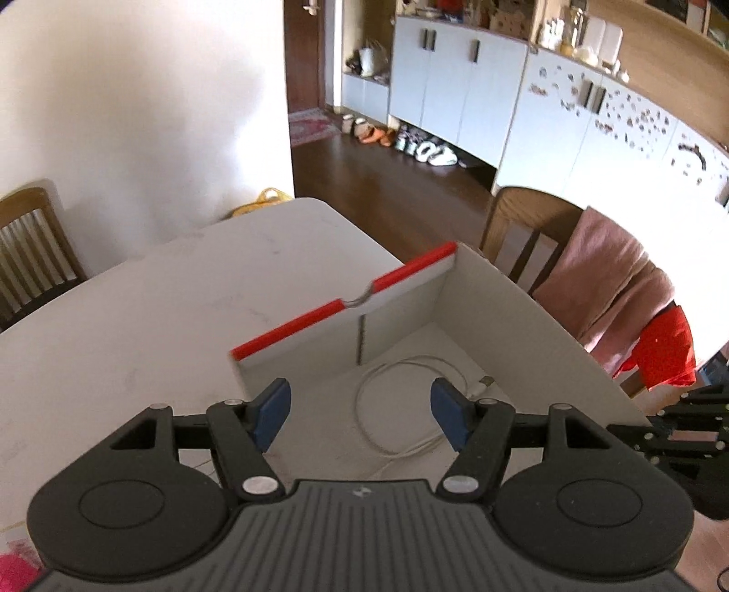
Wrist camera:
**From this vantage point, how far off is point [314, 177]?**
1.96 meters

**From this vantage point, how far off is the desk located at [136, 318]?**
0.34 meters

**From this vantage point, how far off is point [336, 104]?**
2.63 meters

